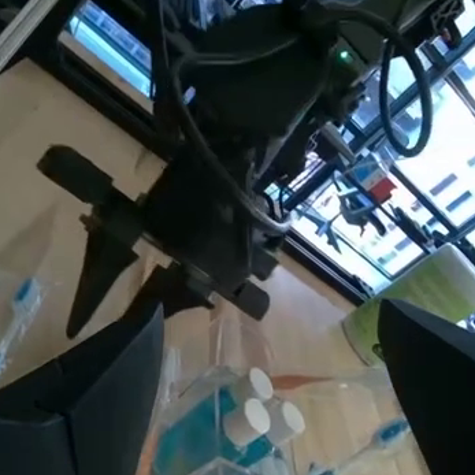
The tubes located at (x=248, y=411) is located 7.0 inches from the end effector's fingertips.
